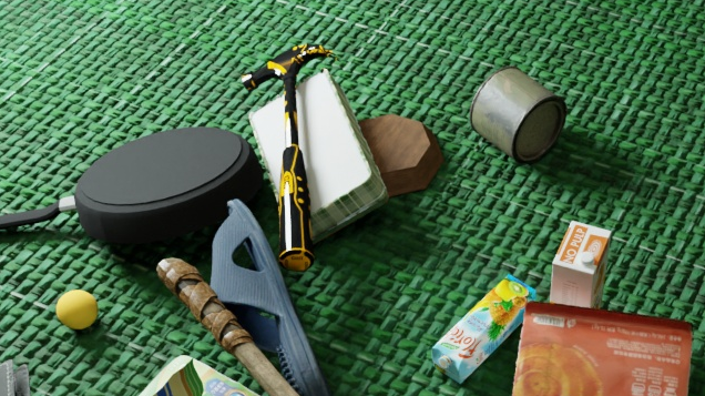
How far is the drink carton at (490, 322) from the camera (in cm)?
102.4
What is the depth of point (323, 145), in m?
1.128
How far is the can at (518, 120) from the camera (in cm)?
118.2
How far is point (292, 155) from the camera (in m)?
1.092
